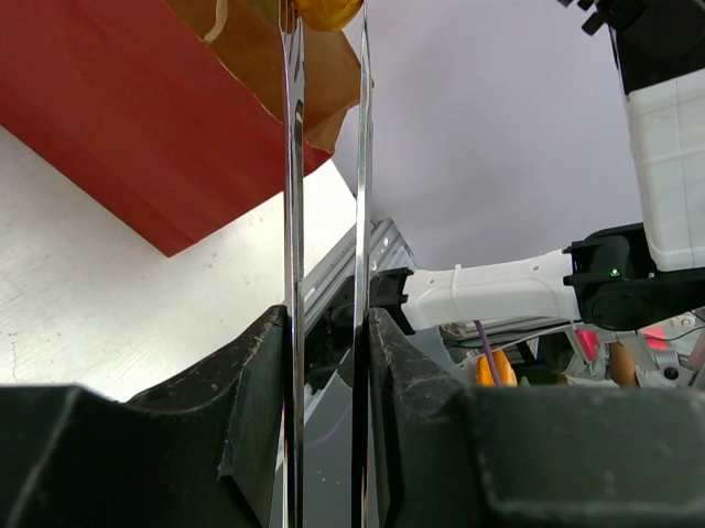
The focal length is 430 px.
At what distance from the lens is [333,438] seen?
0.594 metres

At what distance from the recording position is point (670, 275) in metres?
0.381

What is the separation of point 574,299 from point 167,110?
0.407m

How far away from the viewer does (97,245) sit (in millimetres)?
426

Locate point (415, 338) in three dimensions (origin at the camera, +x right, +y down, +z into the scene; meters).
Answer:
(0.133, 0.131, 0.807)

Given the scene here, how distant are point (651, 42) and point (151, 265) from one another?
1.533 feet

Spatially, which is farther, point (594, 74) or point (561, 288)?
point (594, 74)

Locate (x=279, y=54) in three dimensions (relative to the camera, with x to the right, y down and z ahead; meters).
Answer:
(-0.057, -0.189, 0.380)

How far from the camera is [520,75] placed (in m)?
0.632

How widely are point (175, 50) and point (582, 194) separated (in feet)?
2.117

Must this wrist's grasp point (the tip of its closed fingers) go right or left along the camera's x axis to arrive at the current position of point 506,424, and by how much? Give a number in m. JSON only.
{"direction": "right", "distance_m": 0.017}

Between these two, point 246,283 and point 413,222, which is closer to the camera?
point 246,283

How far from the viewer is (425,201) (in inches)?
31.71

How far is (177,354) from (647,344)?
0.825 m

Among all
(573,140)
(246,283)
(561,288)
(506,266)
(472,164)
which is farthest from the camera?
(472,164)

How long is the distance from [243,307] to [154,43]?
33.8 centimetres

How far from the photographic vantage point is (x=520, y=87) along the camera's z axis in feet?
2.100

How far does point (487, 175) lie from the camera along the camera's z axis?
733 mm

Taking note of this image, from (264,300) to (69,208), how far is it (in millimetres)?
245

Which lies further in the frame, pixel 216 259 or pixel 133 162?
pixel 216 259

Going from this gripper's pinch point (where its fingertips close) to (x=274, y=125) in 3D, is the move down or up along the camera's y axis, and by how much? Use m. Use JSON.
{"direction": "up", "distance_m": 0.110}

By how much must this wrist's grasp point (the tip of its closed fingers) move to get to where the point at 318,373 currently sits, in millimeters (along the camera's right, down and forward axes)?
(-28, 123, 426)

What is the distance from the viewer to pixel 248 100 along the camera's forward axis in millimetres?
272

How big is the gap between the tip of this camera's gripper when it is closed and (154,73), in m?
0.224

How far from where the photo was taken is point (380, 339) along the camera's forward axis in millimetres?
109

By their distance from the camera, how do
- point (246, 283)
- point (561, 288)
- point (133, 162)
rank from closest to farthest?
point (133, 162) → point (561, 288) → point (246, 283)

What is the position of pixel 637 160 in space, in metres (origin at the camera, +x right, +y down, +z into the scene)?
(0.234, -0.087, 0.342)
